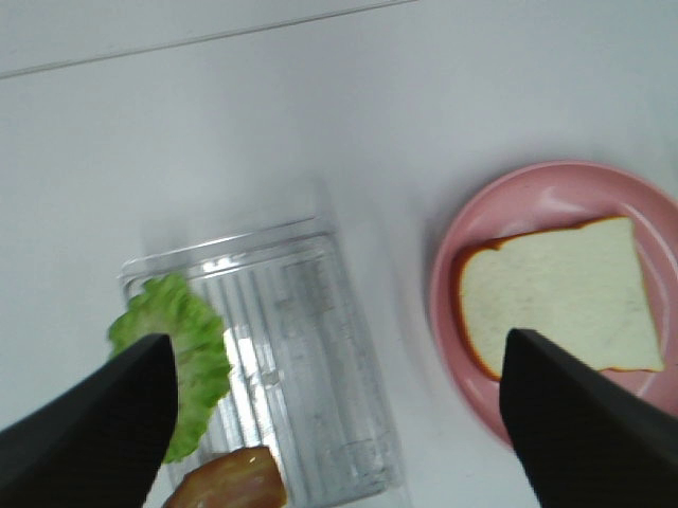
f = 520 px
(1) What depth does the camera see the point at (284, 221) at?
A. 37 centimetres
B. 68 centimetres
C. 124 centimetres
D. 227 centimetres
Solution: A
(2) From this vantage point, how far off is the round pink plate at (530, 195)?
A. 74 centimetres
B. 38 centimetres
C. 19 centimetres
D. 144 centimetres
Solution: B
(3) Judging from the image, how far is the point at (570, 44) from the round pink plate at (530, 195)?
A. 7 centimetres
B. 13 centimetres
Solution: B
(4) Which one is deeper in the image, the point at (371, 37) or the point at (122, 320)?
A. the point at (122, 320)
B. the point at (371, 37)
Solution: B
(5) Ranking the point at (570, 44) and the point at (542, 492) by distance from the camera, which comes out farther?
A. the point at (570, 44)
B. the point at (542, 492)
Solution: A
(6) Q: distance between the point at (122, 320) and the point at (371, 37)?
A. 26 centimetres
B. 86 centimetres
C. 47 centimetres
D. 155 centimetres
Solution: A
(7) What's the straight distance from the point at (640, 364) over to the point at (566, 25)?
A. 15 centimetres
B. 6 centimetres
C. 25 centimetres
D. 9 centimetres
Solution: C
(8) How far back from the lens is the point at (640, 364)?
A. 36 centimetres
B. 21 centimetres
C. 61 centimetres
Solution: A
